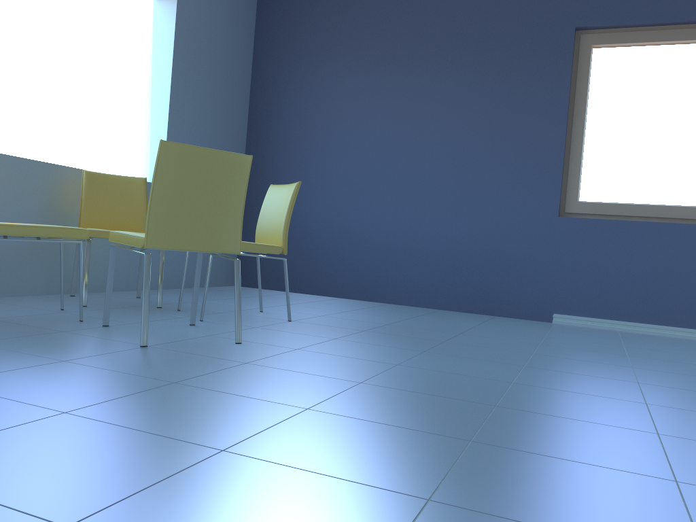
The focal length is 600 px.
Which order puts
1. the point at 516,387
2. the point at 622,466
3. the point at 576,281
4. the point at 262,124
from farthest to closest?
the point at 262,124 → the point at 576,281 → the point at 516,387 → the point at 622,466

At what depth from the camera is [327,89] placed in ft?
15.4

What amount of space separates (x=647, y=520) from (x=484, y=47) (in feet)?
12.6

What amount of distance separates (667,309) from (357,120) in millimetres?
2502

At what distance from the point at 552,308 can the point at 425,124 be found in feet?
5.19

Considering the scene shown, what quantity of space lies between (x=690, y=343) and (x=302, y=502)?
10.8 feet

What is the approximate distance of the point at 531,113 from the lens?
411 cm

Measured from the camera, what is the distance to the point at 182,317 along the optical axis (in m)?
2.82

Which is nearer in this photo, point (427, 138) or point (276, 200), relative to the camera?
point (276, 200)

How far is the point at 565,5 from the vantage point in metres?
4.03

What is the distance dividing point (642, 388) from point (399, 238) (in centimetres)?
258

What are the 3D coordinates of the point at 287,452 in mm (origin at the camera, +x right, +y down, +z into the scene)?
(-113, 357, 1123)

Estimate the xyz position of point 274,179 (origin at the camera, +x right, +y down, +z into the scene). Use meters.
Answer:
(-0.59, -0.66, 4.86)

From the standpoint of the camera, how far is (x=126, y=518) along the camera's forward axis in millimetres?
815

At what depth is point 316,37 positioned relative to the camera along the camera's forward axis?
15.5 feet

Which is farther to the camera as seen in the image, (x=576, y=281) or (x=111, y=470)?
(x=576, y=281)

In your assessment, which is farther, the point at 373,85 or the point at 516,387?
the point at 373,85

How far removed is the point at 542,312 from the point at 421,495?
3.32 metres

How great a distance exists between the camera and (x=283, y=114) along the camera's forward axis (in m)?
4.84

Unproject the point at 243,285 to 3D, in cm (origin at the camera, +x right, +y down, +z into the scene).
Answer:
(-86, 20, 496)

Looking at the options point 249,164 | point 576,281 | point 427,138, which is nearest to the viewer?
point 249,164

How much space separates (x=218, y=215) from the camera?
2.19 m

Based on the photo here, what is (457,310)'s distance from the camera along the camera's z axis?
14.1 ft
